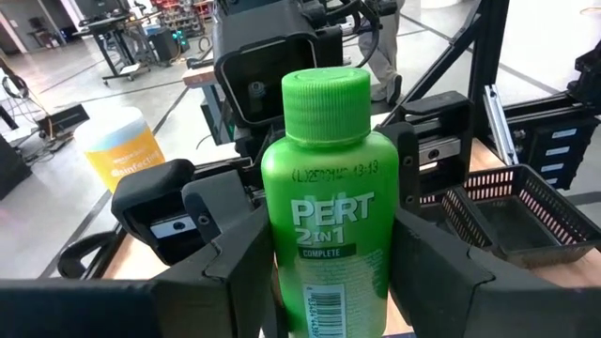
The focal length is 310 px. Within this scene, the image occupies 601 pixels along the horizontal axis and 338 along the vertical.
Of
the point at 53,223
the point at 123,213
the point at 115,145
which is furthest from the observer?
the point at 53,223

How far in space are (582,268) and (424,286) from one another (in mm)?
441

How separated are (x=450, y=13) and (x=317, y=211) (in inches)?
228.56

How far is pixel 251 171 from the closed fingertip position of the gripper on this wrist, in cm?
6.5

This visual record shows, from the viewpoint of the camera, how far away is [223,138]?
6.143 feet

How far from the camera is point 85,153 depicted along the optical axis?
48.7cm

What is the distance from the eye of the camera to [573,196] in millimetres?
1402

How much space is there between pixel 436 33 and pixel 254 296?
189.27 inches

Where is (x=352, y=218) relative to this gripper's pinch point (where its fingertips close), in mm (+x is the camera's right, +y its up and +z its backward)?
(3, 7, 28)

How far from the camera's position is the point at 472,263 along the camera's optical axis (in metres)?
0.07

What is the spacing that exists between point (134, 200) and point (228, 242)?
9.4 cm

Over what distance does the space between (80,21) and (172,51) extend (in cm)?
134.7

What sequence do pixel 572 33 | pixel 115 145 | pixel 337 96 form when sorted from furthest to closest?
pixel 572 33 → pixel 115 145 → pixel 337 96

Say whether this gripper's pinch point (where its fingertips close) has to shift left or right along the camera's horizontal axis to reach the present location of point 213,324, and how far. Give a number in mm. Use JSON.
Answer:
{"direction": "left", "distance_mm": 25}

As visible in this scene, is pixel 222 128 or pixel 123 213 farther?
pixel 222 128

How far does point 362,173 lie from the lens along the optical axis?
78 mm

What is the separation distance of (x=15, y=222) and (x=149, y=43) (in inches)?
154.12

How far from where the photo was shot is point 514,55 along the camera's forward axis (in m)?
2.97

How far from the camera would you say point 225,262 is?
6.5 centimetres

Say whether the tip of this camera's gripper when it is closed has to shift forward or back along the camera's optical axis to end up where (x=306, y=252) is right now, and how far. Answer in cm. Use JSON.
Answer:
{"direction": "back", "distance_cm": 2.3}

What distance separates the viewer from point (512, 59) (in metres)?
2.92

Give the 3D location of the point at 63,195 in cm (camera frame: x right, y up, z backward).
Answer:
(-209.7, -20.8, -263.8)

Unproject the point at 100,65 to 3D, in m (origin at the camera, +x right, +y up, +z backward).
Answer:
(-3.606, 1.900, -5.358)

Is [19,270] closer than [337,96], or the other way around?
[337,96]

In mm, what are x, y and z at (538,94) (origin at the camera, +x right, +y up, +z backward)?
(1810, 596, -2309)

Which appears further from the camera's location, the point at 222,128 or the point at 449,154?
the point at 222,128

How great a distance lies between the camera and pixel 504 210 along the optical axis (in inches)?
18.38
